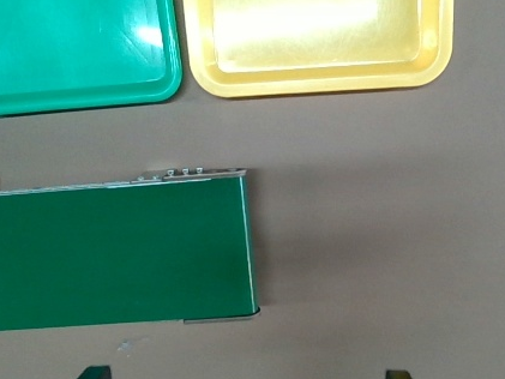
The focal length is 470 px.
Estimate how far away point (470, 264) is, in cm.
55.2
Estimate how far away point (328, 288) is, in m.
0.56
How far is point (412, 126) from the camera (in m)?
0.51
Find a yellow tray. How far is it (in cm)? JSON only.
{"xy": [318, 7], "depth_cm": 48.0}
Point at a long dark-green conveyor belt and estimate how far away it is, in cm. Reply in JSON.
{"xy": [71, 258], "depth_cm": 47.9}
